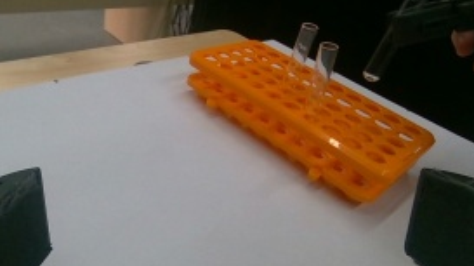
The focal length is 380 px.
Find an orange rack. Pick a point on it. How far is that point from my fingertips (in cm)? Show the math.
Where the fingertips would meet: pixel (220, 182), depth ≈ 11.2 cm
Orange rack: pixel (356, 145), depth ≈ 33.5 cm
Ahead = object depth − fingertip depth = 33.5 − 11.2 = 22.3 cm
Right of the fingertips ≈ 14.1 cm
Down from the fingertips ≈ -2.9 cm
Total distance = √(ahead² + right² + down²) = √(22.3² + 14.1² + (-2.9)²) = 26.5 cm
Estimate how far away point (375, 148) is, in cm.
33.2
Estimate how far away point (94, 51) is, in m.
0.540
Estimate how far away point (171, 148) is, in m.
0.359
